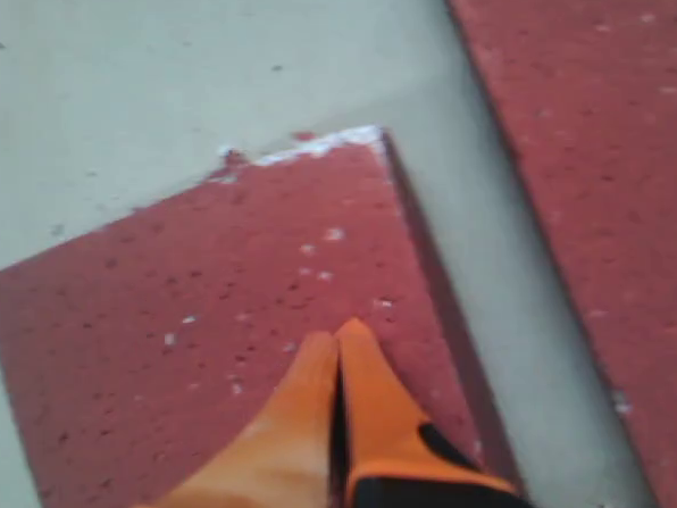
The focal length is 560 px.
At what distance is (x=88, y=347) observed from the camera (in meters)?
0.152

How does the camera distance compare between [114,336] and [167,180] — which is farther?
[167,180]

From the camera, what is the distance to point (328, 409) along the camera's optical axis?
86 millimetres

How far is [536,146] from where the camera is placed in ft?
0.389

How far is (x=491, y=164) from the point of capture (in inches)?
6.59

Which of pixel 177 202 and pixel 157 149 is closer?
pixel 177 202

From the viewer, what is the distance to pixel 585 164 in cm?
11.6

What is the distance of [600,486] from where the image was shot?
0.165m

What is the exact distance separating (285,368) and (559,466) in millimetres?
90

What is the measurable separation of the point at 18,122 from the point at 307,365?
18.2 centimetres

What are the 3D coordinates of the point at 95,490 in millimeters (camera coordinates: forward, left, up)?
(153, 64, -62)

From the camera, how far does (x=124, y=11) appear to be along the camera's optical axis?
202 mm

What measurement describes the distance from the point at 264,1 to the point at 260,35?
0.011 meters

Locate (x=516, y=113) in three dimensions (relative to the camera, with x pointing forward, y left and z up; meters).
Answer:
(0.120, -0.038, 0.030)

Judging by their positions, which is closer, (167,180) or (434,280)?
(434,280)

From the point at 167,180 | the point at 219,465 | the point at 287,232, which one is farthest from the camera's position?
the point at 167,180

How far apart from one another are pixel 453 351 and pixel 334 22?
4.41 inches

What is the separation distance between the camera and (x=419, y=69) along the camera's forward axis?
17.2cm

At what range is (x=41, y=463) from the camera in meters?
0.158

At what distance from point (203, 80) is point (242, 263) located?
88 mm

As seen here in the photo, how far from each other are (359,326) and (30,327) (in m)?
0.098

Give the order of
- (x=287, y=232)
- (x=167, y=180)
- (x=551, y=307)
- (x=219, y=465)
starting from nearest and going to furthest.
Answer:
(x=219, y=465) → (x=287, y=232) → (x=551, y=307) → (x=167, y=180)

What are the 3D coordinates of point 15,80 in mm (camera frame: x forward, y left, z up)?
(217, 125, 67)
